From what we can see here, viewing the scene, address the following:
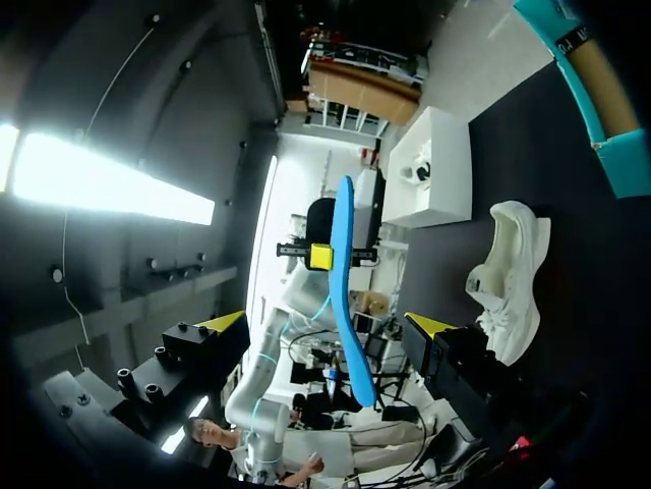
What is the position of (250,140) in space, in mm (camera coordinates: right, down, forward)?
(-1981, -2591, 4915)

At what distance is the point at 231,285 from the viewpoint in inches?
199.74

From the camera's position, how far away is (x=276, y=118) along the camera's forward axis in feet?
15.67

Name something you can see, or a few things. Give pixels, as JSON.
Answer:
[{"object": "insole", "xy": [346, 306]}]

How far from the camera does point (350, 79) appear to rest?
102.74 inches

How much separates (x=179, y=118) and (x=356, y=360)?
11.518 ft

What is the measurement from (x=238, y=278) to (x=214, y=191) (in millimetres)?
2296

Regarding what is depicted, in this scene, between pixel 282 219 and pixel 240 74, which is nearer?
pixel 240 74

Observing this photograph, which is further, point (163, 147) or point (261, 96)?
point (261, 96)

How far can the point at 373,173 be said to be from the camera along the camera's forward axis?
1.73 metres

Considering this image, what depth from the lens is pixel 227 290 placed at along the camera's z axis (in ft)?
16.60

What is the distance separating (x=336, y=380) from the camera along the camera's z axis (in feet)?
5.67

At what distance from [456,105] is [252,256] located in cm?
492.7

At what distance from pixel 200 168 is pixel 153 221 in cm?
143.6

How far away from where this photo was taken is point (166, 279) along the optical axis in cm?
248.3

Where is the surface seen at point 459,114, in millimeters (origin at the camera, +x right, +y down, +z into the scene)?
(1345, -1278, 1615)

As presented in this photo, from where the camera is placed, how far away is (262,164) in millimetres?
4992

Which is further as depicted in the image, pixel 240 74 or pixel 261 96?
pixel 261 96
